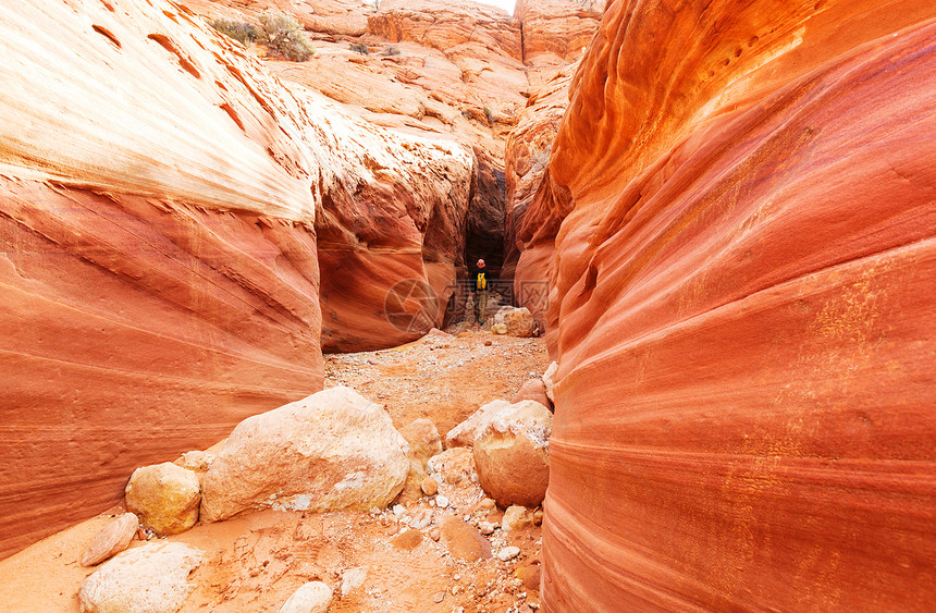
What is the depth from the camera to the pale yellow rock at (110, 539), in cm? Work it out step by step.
Opposite edges: (81, 560), (138, 523)
Real size across the view ≈ 36.6 cm
Size in pixels = √((138 − 81)² + (560 − 523)²) = 68 px
Focal length ≈ 330 px
Depth = focal length × real size / size in pixels = 330 × 36.6 / 68 = 177.6 cm
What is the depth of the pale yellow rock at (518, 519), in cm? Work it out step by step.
Opposite edges: (502, 518), (531, 518)
Real size across the view ≈ 19.3 cm
Size in pixels = 531 − 502 = 29 px
Depth = focal length × real size / size in pixels = 330 × 19.3 / 29 = 219.6 cm
